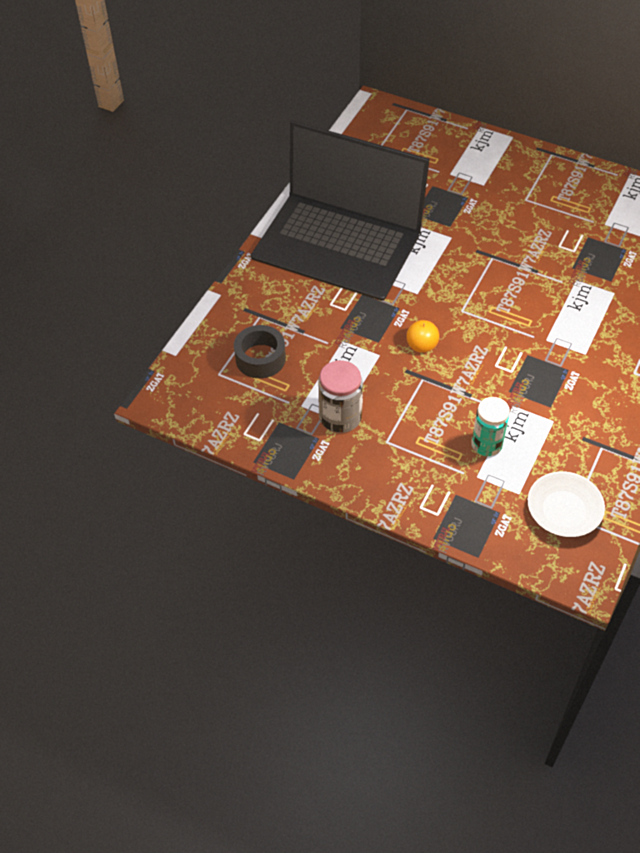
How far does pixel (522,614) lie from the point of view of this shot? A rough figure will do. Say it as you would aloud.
Two hundred eighty centimetres.
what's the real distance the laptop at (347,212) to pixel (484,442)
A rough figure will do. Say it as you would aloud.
Seventy-three centimetres.
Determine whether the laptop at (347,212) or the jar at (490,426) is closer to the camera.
The jar.
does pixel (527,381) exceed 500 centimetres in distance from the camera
No.
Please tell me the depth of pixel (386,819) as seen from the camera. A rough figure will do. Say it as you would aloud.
Two hundred fifty-one centimetres.
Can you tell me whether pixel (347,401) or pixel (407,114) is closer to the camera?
Pixel (347,401).
